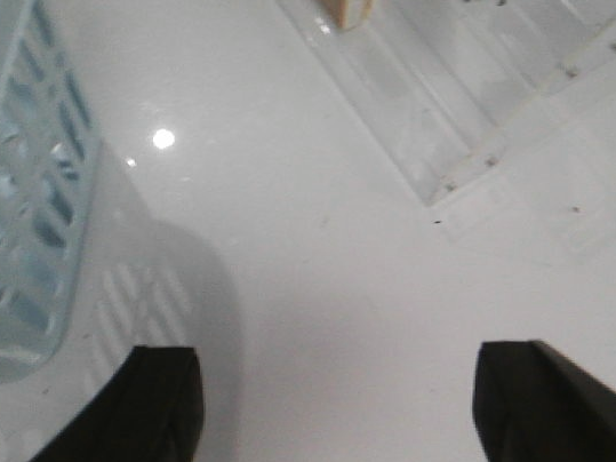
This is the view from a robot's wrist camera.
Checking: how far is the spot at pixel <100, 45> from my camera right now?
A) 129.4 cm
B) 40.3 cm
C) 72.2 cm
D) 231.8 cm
B) 40.3 cm

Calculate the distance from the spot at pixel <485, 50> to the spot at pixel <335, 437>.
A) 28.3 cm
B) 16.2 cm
A) 28.3 cm

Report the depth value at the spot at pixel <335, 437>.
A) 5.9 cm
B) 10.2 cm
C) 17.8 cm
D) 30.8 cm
D) 30.8 cm

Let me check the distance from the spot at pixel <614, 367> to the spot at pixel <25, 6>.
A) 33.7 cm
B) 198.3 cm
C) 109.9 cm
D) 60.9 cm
A) 33.7 cm

